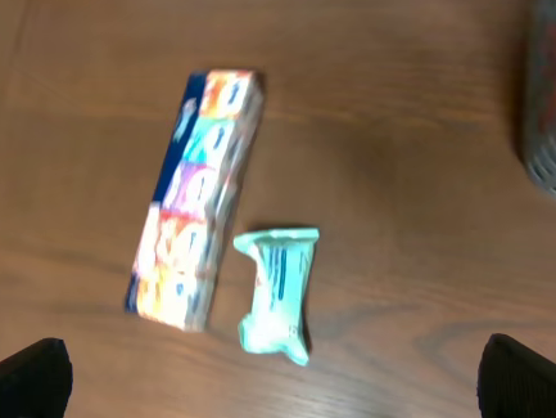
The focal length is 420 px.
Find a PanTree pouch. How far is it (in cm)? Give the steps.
Position in the image: (278, 247)
Edge pixels: (276, 229), (276, 351)
Size in pixels = 351 - 229 = 122 px
Physical size ~ 11.8 cm
Depth = focal length * physical size / size in pixels = 420 * 11.8 / 122 = 40.6 cm
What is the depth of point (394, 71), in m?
0.449
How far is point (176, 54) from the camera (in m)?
0.533
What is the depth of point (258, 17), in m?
0.510
